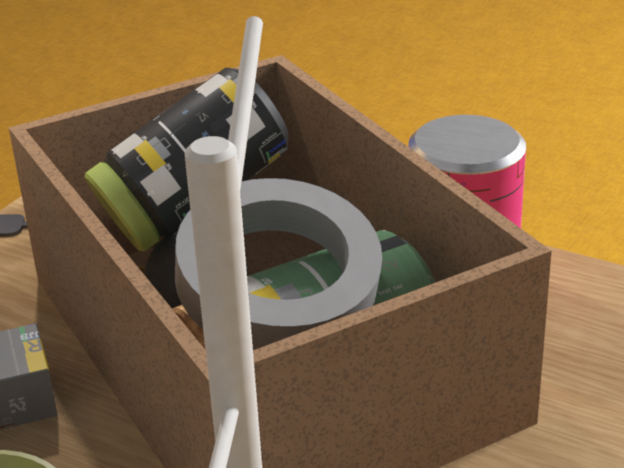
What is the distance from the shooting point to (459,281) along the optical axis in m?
0.620

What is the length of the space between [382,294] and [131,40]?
2289mm

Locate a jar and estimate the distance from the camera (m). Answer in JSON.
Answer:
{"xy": [157, 161], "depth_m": 0.730}

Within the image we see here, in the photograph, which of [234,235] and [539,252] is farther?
[539,252]

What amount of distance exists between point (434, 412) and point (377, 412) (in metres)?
0.040

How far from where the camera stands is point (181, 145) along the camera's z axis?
733mm

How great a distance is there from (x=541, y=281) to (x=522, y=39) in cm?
222.4

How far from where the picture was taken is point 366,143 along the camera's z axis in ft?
2.526

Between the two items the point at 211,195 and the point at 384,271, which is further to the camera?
the point at 384,271

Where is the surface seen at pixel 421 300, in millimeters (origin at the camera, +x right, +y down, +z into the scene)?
(55, 33, 608)

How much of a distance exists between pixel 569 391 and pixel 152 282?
0.263 m

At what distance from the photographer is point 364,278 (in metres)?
0.652

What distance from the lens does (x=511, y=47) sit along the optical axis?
2.753m

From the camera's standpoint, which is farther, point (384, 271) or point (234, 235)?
point (384, 271)

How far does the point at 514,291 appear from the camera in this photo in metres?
0.640

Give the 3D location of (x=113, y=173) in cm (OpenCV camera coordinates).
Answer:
(-12.0, -3.6, 73.4)

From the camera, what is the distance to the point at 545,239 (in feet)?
6.835

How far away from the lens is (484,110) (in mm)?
2498
